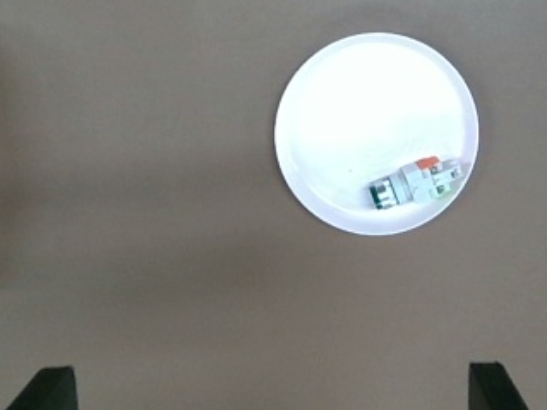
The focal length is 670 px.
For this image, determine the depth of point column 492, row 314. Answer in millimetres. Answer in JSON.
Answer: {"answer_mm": 640}
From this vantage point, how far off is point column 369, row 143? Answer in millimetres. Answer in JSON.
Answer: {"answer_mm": 610}
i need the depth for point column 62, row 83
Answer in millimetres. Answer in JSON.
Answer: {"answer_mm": 626}
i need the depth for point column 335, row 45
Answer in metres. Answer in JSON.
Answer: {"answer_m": 0.584}
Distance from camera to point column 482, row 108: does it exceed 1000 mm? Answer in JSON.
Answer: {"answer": false}
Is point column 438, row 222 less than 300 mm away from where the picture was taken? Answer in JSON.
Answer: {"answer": false}
